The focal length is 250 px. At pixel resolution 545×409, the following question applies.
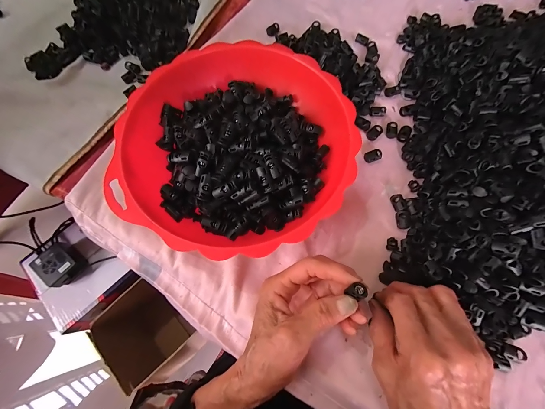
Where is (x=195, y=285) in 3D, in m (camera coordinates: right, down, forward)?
(-0.088, 0.092, 0.282)

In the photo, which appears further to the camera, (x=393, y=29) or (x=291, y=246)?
(x=393, y=29)

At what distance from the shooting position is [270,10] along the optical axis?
398 mm

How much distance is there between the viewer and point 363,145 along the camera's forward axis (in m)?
0.323

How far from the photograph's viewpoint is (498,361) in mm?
231

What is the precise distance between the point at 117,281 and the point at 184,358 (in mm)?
237

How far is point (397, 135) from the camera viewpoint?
0.323 meters

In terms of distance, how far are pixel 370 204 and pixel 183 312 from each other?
251 millimetres

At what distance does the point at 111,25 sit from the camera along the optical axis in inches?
14.60

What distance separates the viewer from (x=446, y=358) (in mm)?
168

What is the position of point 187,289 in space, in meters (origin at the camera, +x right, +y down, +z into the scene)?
(-0.098, 0.098, 0.286)

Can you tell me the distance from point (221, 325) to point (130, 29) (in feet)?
1.444

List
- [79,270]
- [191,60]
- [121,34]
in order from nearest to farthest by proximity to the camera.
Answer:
[191,60] → [121,34] → [79,270]

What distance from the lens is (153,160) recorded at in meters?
0.283

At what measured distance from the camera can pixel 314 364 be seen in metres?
0.242

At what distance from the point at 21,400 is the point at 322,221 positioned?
2.681 meters

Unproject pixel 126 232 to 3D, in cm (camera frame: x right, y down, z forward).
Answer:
(-17.5, 3.4, 29.7)

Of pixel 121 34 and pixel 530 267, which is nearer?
pixel 530 267

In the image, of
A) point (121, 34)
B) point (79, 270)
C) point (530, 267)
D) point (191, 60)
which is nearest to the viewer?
point (530, 267)

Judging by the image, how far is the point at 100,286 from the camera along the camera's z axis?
583mm

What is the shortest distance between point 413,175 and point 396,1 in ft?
1.047

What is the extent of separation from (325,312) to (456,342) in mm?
92
